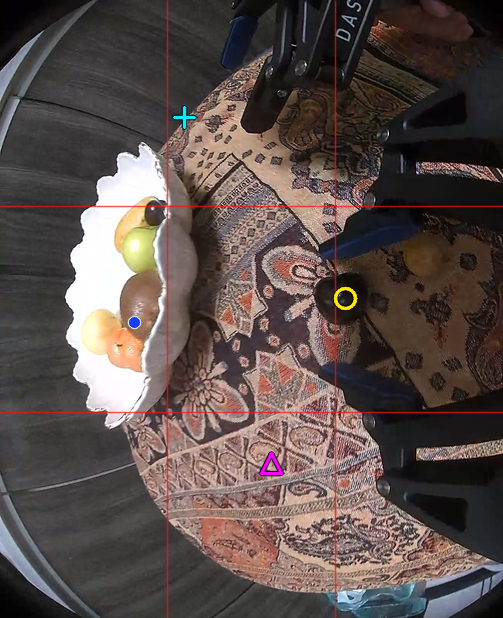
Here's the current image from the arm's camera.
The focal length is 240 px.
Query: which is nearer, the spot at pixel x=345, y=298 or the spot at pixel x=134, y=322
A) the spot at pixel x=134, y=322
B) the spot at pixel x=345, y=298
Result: B
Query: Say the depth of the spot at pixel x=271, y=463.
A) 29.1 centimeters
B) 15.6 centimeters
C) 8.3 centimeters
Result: B
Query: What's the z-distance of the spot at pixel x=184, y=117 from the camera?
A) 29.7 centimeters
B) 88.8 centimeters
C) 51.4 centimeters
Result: A
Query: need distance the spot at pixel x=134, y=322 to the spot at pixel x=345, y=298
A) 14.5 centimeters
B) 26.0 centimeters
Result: A
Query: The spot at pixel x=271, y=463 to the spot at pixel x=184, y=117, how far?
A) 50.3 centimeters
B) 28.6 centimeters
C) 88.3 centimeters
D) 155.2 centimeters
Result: A
